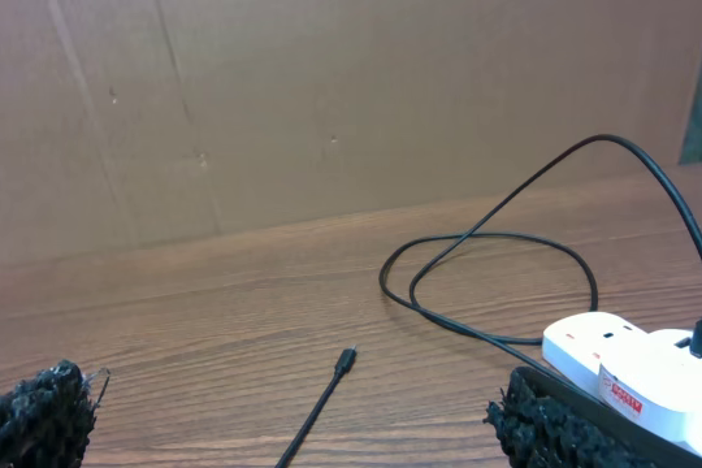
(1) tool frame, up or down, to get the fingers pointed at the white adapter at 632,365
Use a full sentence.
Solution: For pointing at the white adapter at 632,365, the required vertical shift in the tool frame is down.
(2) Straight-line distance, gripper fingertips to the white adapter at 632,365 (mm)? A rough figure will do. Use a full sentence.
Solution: The distance from the fingertips to the white adapter at 632,365 is 249mm.
